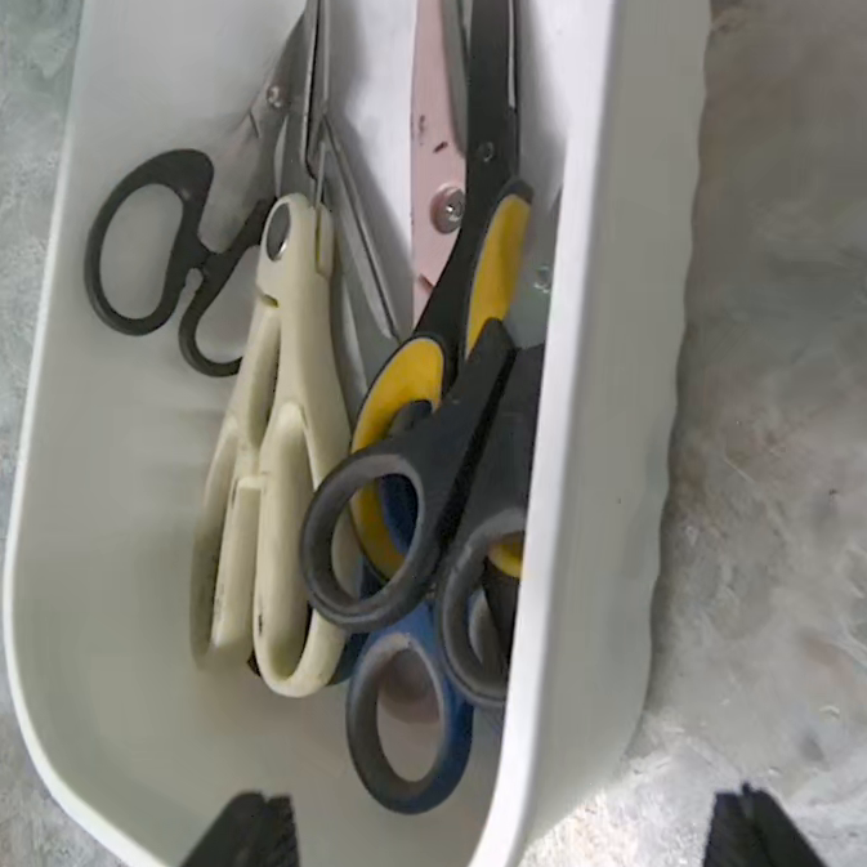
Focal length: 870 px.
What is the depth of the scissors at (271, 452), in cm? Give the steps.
True size ~ 16.5 cm
Edges: (266, 681), (282, 46)
Apparent size = sqrt((282 - 266)**2 + (681 - 46)**2) = 635 px
Depth = focal length * true size / apparent size = 870 * 16.5 / 635 = 22.6 cm
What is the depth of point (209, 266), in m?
0.25
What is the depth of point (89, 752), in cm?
20.2
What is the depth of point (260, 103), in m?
0.25
